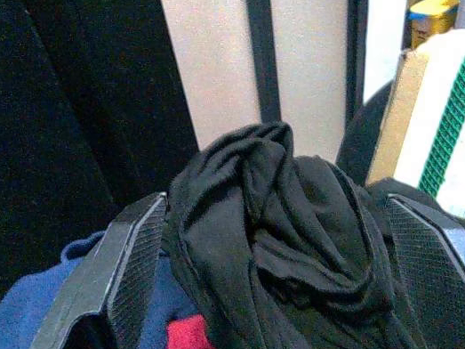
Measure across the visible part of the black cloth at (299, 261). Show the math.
True size ≈ 10.4 cm
Opposite edges: (192, 297), (382, 235)
Apparent size = sqrt((382 - 192)^2 + (297 - 235)^2) = 200 px
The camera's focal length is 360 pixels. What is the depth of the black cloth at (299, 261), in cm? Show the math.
Depth = focal length * true size / apparent size = 360 * 10.4 / 200 = 18.7 cm
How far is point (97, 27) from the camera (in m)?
0.343
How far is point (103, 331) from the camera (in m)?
0.067
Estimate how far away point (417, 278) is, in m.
0.093
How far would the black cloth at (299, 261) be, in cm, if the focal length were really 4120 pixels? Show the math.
Depth = focal length * true size / apparent size = 4120 * 10.4 / 200 = 214.2 cm
